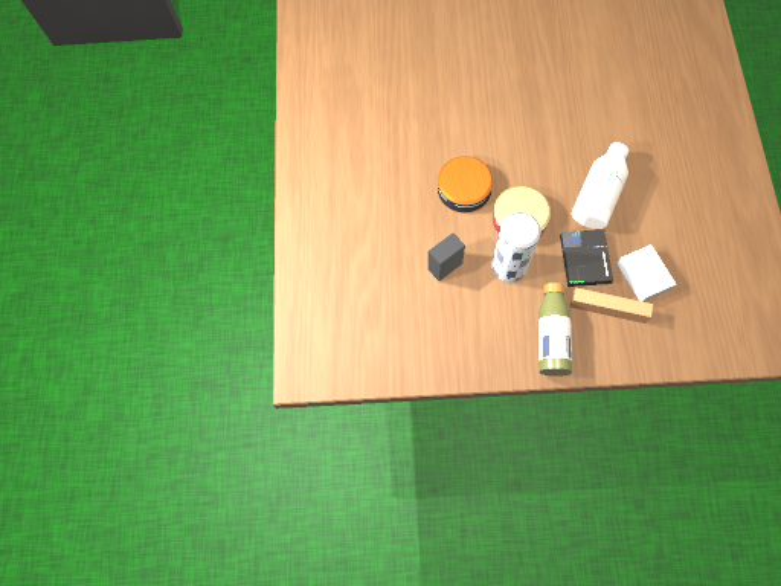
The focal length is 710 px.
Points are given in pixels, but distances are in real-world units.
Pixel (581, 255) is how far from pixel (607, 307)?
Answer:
Around 92 millimetres
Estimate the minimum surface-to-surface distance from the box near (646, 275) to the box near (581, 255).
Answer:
Around 14 millimetres
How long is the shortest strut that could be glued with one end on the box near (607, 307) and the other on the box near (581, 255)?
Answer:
Around 12 millimetres
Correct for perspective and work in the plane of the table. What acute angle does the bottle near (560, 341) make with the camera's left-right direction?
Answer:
Around 87 deg
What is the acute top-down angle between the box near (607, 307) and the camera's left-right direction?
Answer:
Around 14 deg
